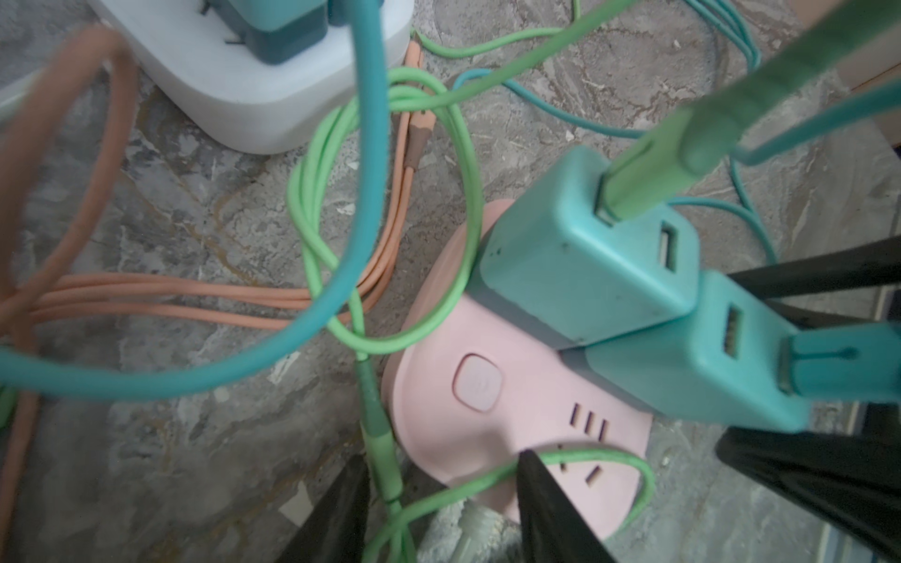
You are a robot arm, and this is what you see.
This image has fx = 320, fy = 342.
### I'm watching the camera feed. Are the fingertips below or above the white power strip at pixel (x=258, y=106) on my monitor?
Below

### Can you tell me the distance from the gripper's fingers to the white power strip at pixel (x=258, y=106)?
119 millimeters

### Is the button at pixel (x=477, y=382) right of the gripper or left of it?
Right

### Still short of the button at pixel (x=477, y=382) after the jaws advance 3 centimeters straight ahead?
No

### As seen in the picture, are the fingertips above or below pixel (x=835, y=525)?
Above

